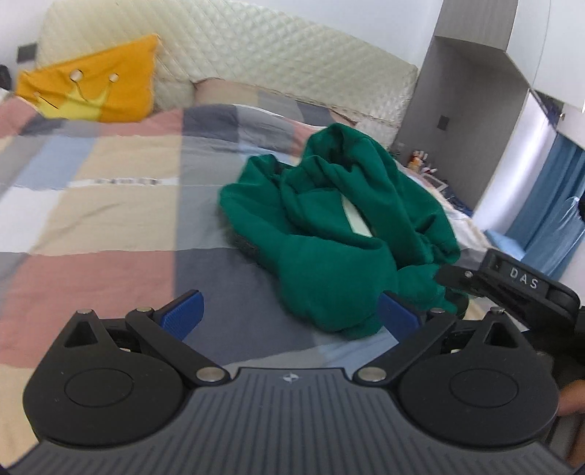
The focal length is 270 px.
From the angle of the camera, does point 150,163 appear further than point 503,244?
No

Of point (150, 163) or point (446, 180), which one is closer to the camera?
point (150, 163)

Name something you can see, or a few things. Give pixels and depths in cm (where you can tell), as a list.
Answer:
- grey cabinet (456, 120): 133.6 cm
- quilted headboard (256, 59): 92.6 cm
- bed (120, 204): 39.5 cm
- blue curtain (548, 215)
- yellow pillow (91, 90): 62.6 cm

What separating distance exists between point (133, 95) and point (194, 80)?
0.262 metres

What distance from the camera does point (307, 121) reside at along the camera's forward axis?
0.943 m

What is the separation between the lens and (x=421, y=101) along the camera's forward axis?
122.7 centimetres

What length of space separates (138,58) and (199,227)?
0.754 meters

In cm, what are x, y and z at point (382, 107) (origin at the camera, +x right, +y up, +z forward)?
(42.2, 59.4, 119.7)

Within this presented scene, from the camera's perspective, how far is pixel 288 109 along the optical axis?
36.99 inches

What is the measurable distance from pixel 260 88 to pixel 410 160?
908mm

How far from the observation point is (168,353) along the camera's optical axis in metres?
0.066

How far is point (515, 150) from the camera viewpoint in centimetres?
107.6

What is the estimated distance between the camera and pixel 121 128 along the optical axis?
626mm

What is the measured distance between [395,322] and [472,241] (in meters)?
0.774

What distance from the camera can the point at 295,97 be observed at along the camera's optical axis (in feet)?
3.461

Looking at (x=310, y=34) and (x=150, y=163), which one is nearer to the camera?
(x=150, y=163)

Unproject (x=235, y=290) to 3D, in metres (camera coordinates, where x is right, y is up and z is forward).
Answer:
(-0.072, -0.071, 0.316)

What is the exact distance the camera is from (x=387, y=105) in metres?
1.193
